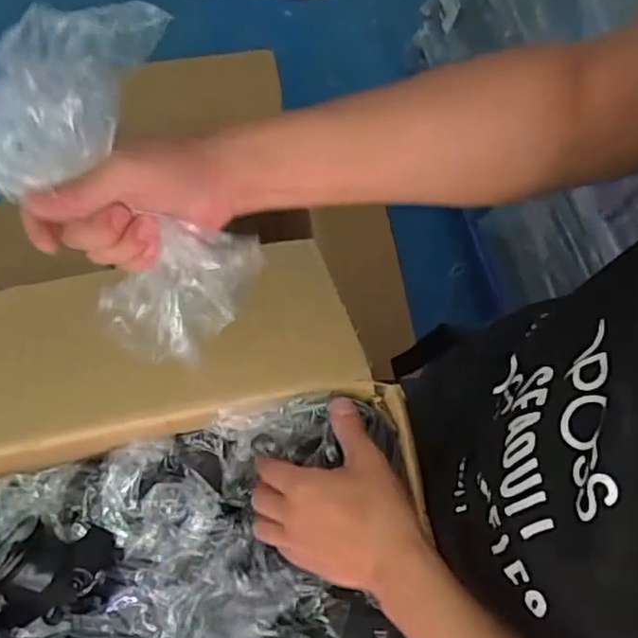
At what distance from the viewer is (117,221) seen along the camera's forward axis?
34.7 cm

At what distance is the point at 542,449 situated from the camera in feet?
1.04

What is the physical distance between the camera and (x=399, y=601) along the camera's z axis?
35.5 centimetres

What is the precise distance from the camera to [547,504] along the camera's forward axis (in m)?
0.30

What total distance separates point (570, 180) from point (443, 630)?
274 mm

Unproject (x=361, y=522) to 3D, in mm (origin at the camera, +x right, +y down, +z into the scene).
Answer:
(26, 124, 373)

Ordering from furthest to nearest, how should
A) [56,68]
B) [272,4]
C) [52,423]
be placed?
[272,4] > [52,423] > [56,68]

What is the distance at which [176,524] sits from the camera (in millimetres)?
454

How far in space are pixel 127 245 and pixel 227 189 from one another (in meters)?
0.07

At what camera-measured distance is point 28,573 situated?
1.358ft

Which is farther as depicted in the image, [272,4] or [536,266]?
[272,4]

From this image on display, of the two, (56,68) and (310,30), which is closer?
(56,68)

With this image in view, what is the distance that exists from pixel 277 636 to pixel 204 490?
12.2cm

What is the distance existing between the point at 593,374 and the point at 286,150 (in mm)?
199

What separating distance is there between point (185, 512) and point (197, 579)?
0.05m

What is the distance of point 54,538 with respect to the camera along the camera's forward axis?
0.44 m

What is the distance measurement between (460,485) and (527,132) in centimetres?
21.7

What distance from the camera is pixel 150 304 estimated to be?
1.309 ft

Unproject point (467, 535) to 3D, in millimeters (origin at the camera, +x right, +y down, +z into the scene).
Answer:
(94, 139, 395)

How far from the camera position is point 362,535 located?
0.37 meters

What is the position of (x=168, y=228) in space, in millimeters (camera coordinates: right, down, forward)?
(-87, -51, 361)

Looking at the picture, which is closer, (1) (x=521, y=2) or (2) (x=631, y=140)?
(2) (x=631, y=140)

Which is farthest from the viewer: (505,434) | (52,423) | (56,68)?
(52,423)
